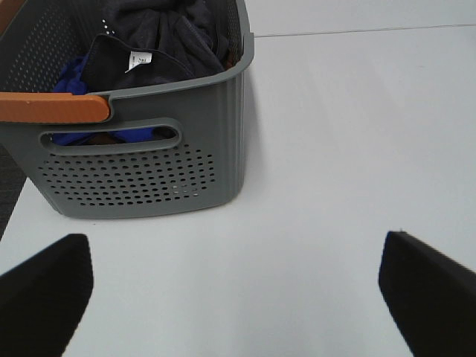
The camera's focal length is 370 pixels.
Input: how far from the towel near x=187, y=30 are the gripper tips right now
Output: 44.0 cm
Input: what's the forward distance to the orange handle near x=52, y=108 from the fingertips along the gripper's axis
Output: 17.7 cm
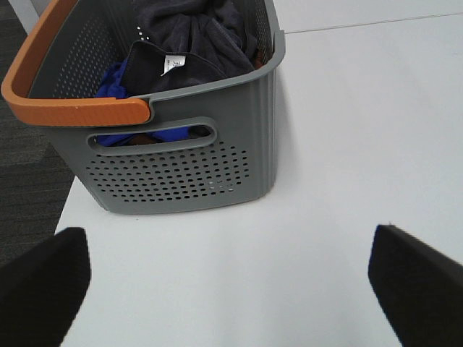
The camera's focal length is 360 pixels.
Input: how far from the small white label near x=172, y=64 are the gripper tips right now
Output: 36.7 cm
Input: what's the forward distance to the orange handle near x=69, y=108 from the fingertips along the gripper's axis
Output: 18.8 cm
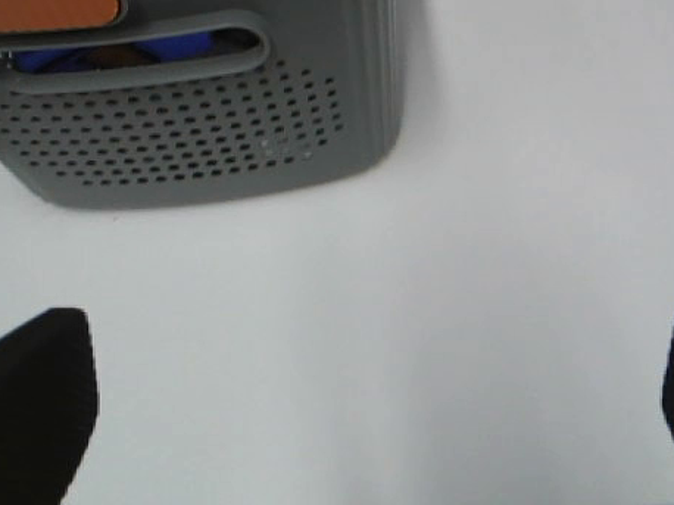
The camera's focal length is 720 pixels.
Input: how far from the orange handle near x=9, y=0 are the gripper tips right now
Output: 22.6 cm
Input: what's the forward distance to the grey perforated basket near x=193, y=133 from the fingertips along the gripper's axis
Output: 25.3 cm
